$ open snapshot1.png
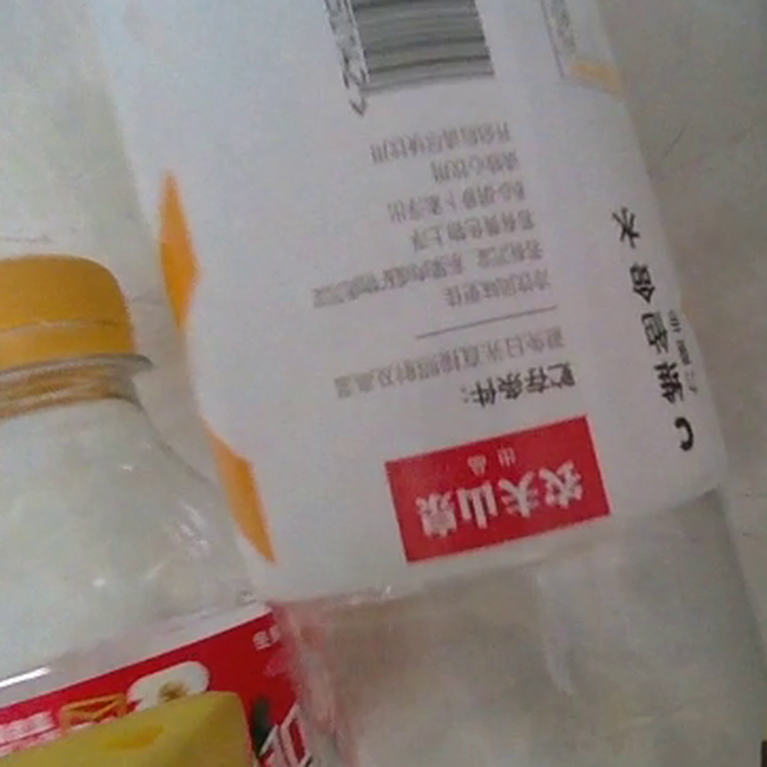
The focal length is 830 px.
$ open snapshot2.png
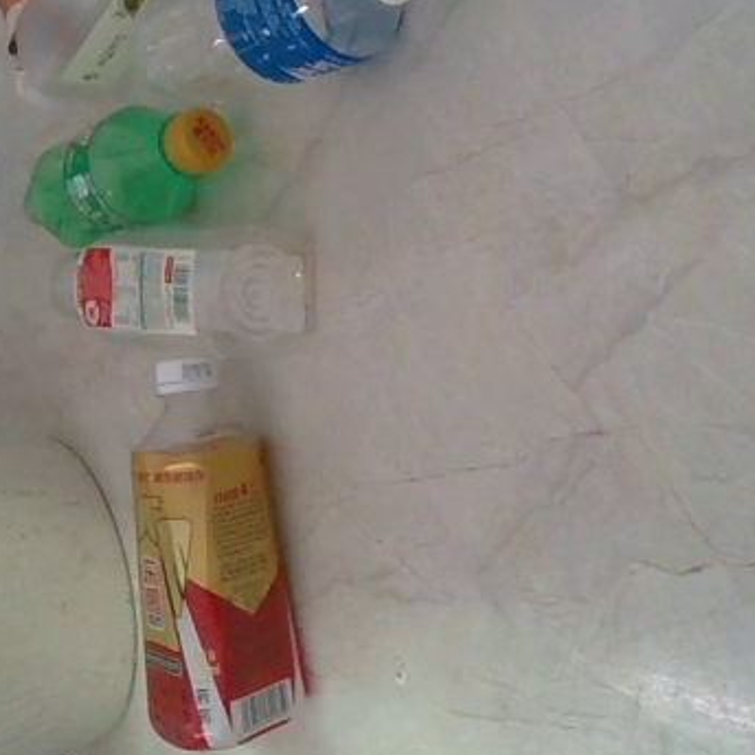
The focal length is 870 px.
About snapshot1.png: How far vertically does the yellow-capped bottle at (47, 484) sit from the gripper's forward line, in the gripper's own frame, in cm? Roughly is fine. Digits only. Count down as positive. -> -1
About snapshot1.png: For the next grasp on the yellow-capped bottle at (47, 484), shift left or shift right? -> left
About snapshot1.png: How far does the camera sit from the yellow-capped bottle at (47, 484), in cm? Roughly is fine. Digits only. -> 12
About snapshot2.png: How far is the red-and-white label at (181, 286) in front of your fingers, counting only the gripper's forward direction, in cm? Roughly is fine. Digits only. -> 28
